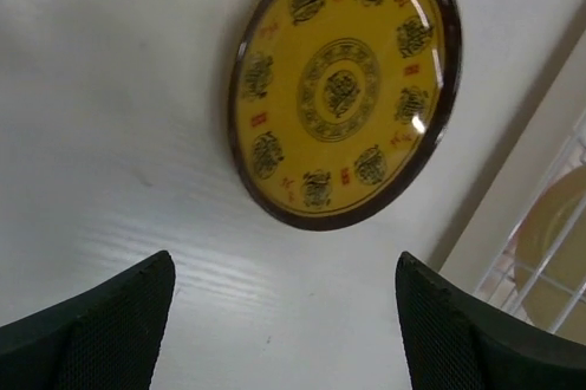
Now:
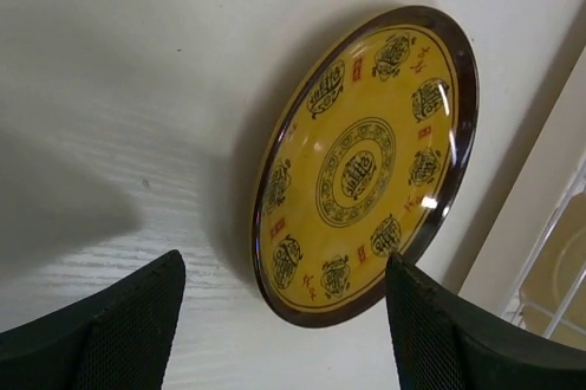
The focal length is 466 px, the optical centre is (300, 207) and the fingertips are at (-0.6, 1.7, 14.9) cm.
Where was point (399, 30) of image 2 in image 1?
out of view
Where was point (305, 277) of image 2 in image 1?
[285, 179]
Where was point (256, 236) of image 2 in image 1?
[233, 116]
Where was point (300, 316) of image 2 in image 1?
[278, 210]
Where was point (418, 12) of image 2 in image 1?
out of view
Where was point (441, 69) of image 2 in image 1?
[424, 7]
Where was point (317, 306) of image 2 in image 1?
[295, 209]
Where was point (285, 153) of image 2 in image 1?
[267, 49]
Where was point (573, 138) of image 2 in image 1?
[571, 105]
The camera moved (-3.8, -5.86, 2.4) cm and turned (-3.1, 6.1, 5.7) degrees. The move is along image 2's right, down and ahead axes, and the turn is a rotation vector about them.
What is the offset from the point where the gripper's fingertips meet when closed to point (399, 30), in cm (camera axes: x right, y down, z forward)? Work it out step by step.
Same point in image 1: out of view, so can't triangulate
Depth by eye ≈ 18.3 cm
Right of the camera = (x − centre x) × depth / focal length = (399 − 300) × 18.3 / 466 = 3.9 cm
Down from the camera = (y − centre y) × depth / focal length = (30 − 207) × 18.3 / 466 = -7.0 cm
From the fingertips = (right, down, depth) − fingertips = (3.9, -7.0, 18.3) − (-0.6, 1.7, 14.9) = (4.5, -8.7, 3.4) cm
Between the fingers? no
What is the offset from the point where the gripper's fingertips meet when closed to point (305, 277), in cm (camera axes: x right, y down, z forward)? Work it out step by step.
Same point in image 1: (285, 179)
Lens distortion: small
Corrected for the turn = (285, 179) rotated by (3.1, -6.1, -5.7) degrees = (231, 157)
Parallax in y = 157 − 277 = -120 px
Pixels from centre = 157 − 207 = -50 px
Depth = (focal length × move down − pixels from centre × move ahead) / parallax = (466 × (-5.86) − (-50) × 2.4) / (-120) = (-2730.76 − (-120)) / (-120) = -2610.76 / (-120) = 21.8 cm
Right of the camera = (x − centre x) × depth / focal length = (305 − 300) × 21.8 / 466 = 0.2 cm
Down from the camera = (y − centre y) × depth / focal length = (277 − 207) × 21.8 / 466 = 3.3 cm
From the fingertips = (right, down, depth) − fingertips = (0.2, 3.3, 21.8) − (-0.6, 1.7, 14.9) = (0.8, 1.6, 6.9) cm
Between the fingers? no
